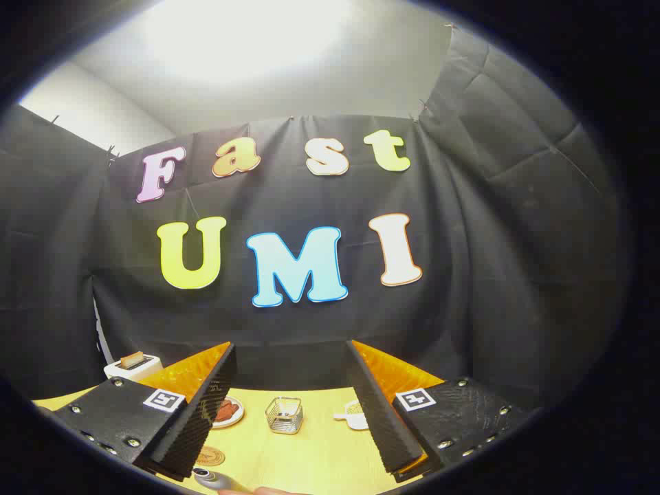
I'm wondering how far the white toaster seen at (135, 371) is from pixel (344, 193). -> 100.6 cm
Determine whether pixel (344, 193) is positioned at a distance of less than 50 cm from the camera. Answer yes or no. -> No
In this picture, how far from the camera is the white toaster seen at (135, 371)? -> 35.0 cm
